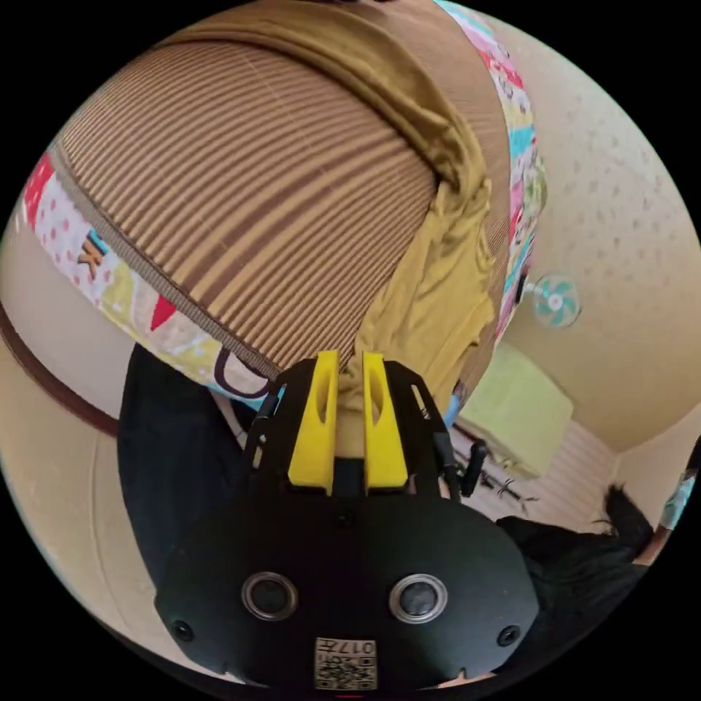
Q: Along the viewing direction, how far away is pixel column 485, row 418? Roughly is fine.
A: It's about 214 centimeters away.
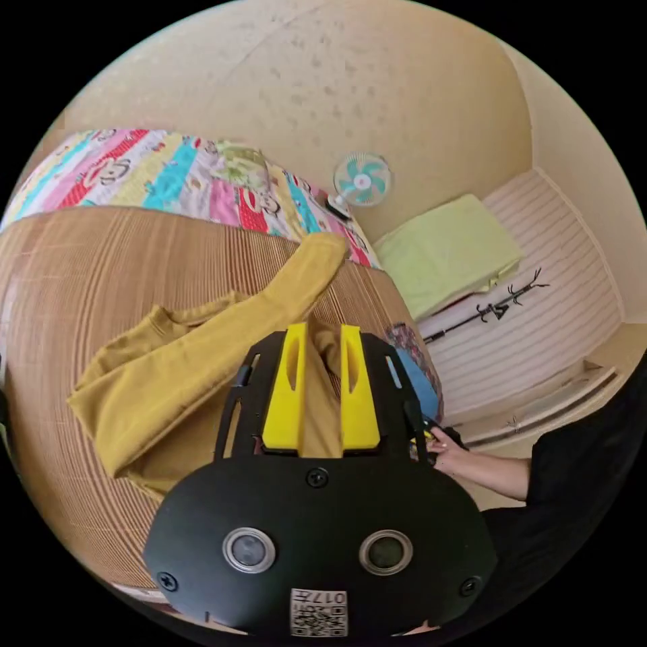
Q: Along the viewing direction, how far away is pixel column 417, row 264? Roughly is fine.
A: It's about 209 centimeters away.
